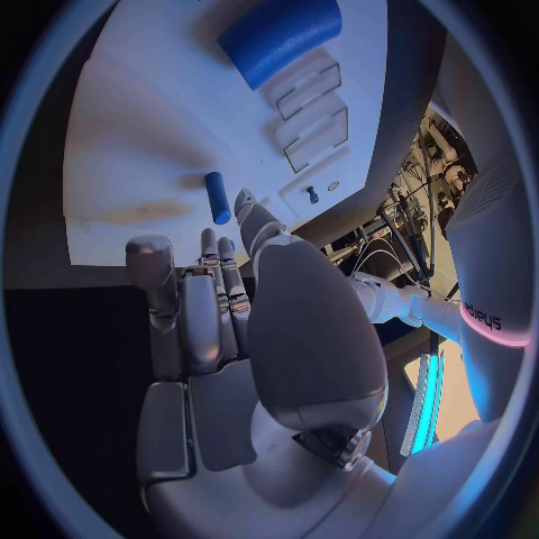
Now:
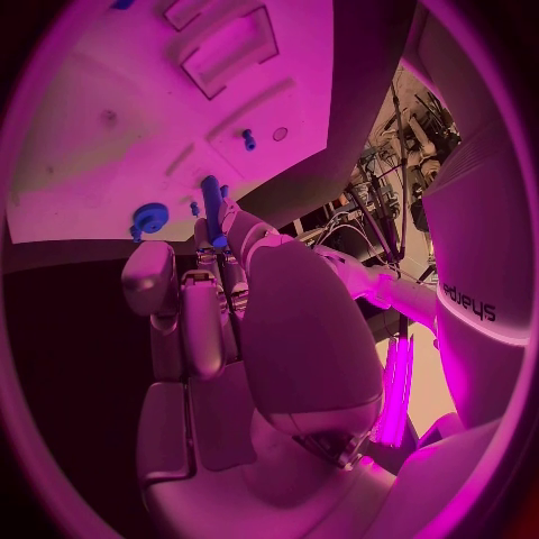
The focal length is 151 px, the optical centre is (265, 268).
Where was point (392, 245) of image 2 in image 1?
[422, 263]
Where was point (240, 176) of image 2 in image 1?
[296, 218]
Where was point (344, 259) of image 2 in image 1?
[380, 284]
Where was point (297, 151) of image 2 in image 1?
[342, 194]
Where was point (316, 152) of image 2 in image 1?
[355, 191]
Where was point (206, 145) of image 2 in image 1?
[278, 198]
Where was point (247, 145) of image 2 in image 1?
[312, 200]
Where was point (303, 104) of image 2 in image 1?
[353, 162]
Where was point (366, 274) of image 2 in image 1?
[399, 295]
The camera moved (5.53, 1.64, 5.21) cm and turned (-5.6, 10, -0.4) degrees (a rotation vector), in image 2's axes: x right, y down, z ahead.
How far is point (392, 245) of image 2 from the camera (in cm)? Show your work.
Same point in image 1: (422, 263)
Lens distortion: too large to triangulate
Estimated depth ≈ 57.2 cm
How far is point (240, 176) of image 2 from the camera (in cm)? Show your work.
Same point in image 1: (296, 218)
Lens distortion: too large to triangulate
Estimated depth ≈ 24.1 cm
